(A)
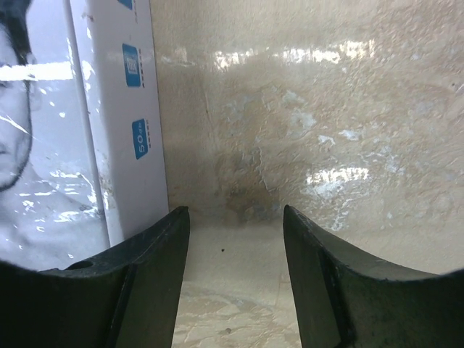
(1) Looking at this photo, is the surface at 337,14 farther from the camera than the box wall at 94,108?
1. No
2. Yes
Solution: 2.
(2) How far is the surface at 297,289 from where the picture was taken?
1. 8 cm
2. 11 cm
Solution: 2.
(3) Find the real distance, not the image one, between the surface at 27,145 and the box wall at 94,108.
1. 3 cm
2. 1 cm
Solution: 1.
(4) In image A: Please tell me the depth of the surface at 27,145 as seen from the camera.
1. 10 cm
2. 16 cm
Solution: 1.
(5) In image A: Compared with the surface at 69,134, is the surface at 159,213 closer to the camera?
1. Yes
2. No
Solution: 2.
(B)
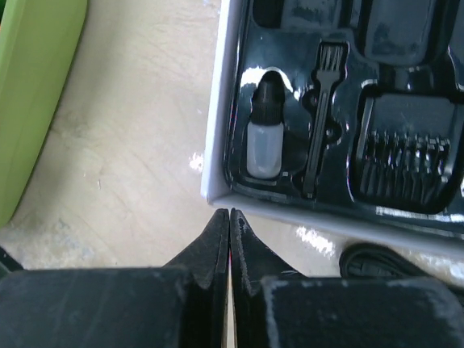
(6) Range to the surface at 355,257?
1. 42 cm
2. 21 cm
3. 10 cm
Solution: 2.
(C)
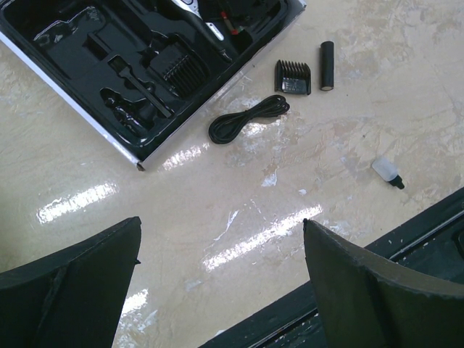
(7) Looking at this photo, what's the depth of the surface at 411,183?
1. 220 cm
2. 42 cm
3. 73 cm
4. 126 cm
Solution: 2.
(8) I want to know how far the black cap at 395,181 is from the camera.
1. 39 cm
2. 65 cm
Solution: 1.
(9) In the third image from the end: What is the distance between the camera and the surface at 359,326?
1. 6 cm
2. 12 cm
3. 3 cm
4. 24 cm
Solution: 1.
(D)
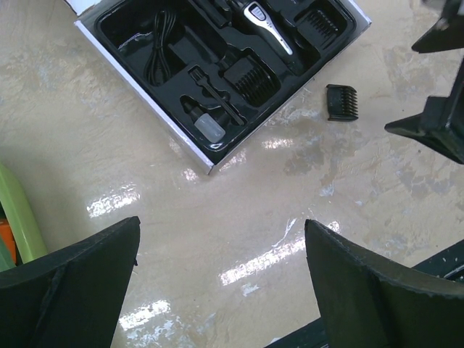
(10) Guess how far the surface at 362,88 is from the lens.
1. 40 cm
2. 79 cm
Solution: 1.
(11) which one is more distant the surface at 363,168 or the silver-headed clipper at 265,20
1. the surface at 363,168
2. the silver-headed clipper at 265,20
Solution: 1.
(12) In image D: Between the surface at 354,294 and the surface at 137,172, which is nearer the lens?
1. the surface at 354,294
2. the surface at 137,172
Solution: 1.
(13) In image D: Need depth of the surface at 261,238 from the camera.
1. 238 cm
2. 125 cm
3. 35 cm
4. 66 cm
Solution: 3.
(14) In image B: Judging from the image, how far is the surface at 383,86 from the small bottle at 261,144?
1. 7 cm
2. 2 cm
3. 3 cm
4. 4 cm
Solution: 1.
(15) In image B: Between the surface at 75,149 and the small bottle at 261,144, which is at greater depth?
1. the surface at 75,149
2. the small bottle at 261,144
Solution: 1.
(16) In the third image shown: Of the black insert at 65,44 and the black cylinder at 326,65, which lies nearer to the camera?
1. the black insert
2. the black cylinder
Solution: 1.
